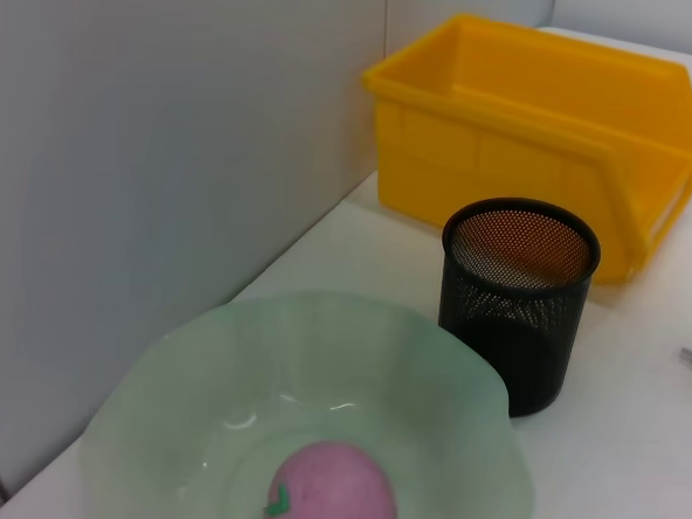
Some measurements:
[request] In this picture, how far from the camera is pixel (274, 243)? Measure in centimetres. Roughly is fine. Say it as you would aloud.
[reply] Fifty-three centimetres
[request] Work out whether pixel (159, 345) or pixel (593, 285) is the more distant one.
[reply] Pixel (593, 285)
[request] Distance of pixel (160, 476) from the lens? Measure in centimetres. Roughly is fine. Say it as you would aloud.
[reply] Thirty-seven centimetres
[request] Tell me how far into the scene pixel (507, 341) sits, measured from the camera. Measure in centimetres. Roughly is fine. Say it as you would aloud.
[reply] Thirty-eight centimetres
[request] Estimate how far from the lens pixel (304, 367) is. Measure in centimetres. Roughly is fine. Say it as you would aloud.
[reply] Forty-three centimetres
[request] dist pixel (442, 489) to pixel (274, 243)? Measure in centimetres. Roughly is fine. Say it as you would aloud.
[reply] Twenty-three centimetres
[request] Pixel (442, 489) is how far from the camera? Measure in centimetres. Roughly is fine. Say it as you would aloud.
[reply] Thirty-seven centimetres
